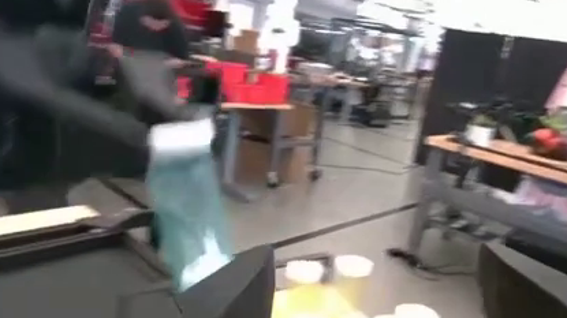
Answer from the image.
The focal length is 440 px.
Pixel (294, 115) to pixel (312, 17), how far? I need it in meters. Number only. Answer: 2.06
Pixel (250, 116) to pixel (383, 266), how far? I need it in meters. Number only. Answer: 1.73
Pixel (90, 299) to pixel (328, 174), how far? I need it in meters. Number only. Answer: 3.92
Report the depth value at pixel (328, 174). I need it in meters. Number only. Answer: 4.47
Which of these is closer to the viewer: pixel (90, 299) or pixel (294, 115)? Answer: pixel (90, 299)
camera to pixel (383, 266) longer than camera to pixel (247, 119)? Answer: No
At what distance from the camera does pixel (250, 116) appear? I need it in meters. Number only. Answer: 3.75
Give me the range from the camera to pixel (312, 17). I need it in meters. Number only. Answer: 5.35
